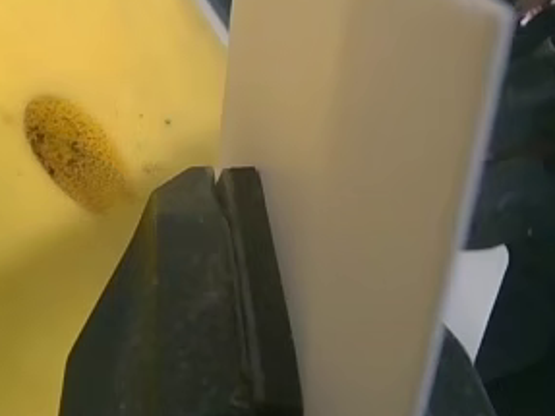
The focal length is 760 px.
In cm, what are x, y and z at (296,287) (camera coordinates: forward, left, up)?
(6.5, -0.1, -0.6)

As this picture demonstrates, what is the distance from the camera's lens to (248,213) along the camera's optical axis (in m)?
0.075

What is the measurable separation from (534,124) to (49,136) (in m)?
0.136

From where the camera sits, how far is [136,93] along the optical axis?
273mm

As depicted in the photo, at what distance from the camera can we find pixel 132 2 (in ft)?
1.005

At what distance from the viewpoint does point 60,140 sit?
0.224 meters

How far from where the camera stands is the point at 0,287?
17.9cm

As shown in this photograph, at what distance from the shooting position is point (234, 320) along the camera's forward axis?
6.5cm

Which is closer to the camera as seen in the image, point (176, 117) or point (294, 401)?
point (294, 401)

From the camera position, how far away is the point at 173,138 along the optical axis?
278mm

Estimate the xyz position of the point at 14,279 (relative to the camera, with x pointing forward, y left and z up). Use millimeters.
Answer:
(184, 64, -18)

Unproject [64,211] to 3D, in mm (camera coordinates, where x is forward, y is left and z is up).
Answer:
(211, 59, -1)

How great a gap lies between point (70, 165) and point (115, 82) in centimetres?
5.3

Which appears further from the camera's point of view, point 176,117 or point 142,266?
point 176,117

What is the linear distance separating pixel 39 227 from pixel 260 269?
0.144 metres

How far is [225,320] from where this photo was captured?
0.065 meters

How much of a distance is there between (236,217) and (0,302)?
0.397 ft

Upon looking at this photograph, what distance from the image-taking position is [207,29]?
353 millimetres

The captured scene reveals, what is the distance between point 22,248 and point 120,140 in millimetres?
70
